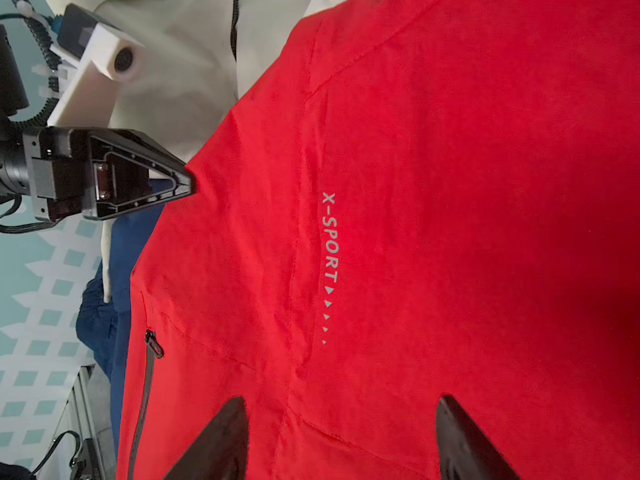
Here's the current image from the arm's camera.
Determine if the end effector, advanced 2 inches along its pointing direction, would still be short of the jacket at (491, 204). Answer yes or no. yes
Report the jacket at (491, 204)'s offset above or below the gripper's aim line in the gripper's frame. 1.4 inches up
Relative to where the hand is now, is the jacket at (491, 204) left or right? right
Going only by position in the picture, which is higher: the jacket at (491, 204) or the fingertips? the jacket at (491, 204)
